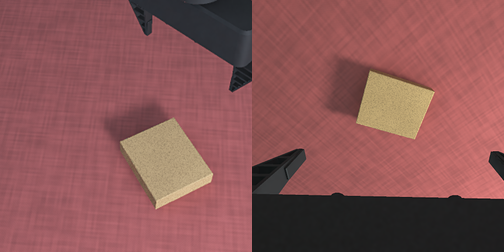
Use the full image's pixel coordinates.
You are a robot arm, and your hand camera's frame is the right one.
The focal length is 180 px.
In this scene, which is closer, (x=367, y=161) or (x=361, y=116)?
(x=361, y=116)

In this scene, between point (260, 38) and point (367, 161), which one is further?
point (367, 161)

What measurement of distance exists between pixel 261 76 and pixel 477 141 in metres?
0.34

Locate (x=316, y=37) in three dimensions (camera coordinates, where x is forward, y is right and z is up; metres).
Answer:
(0.243, -0.079, 0.114)

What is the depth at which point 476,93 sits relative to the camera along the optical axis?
0.26 m

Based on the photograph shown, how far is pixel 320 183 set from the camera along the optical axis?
345 millimetres

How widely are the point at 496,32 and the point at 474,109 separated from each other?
0.347 ft

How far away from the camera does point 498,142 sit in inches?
11.55

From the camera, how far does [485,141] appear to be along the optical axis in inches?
11.58

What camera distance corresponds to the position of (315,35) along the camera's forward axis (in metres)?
0.24

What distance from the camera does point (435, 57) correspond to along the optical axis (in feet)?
0.80

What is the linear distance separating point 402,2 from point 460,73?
0.388 feet

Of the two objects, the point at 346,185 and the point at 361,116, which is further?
the point at 346,185

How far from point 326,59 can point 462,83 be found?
0.19 m

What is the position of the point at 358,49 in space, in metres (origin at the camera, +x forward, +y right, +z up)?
(0.246, -0.025, 0.102)

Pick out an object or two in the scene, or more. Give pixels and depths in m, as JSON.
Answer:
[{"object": "box", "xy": [393, 104], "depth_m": 0.252}]

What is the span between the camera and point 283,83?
271 mm

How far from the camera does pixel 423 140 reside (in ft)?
0.98
